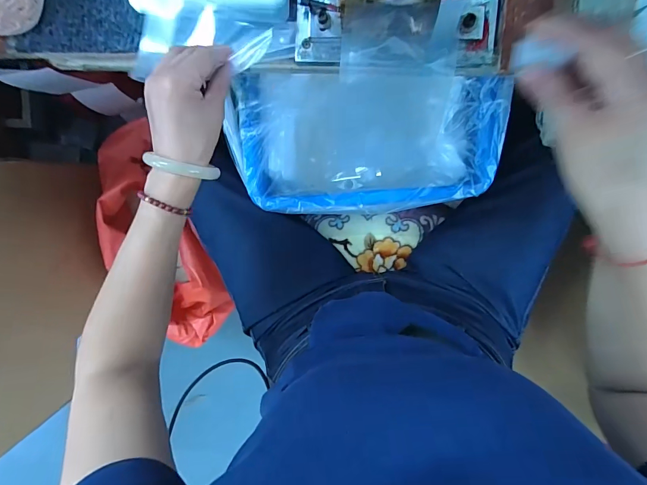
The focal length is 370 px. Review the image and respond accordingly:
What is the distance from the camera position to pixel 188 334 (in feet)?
2.748

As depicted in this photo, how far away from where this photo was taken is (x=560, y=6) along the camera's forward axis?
1.122ft

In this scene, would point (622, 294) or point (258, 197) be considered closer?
point (622, 294)

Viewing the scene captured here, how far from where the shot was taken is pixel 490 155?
0.509 meters

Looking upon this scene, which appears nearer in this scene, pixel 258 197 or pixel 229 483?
pixel 229 483

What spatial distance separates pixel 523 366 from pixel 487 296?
382 mm

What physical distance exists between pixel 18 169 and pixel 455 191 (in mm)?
761

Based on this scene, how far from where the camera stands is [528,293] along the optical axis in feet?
1.732

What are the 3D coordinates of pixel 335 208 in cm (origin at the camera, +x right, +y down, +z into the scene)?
(1.6, -4.8, 52.5)

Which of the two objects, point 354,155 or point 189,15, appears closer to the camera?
point 189,15

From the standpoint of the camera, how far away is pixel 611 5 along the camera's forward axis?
34.8 cm

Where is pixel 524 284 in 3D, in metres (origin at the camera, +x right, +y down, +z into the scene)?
(0.280, 0.060, 0.526)

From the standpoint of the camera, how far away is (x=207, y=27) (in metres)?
0.389

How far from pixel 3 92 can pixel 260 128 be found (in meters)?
0.923

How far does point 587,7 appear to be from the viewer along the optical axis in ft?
1.153

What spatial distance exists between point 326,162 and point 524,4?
1.218 feet

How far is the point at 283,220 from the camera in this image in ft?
1.828

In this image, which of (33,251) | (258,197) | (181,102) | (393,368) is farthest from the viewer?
(33,251)

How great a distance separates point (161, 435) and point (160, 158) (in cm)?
24.5

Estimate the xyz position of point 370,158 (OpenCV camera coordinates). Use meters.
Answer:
(0.083, -0.152, 0.669)

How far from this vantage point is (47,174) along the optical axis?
28.66 inches

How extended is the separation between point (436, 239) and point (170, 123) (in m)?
0.440

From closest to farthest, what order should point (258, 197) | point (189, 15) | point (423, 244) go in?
point (189, 15) → point (258, 197) → point (423, 244)
